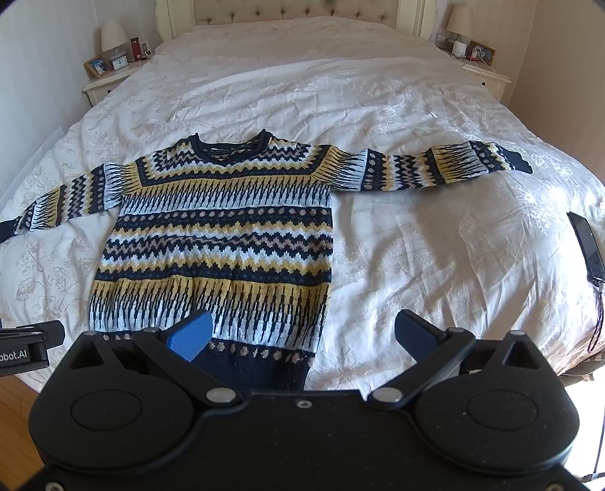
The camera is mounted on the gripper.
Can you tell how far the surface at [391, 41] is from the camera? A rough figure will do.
~1150 millimeters
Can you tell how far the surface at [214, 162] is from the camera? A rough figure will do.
~538 millimeters
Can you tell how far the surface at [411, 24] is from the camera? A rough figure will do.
~1343 millimeters
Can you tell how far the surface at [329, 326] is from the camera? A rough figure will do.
~354 millimeters
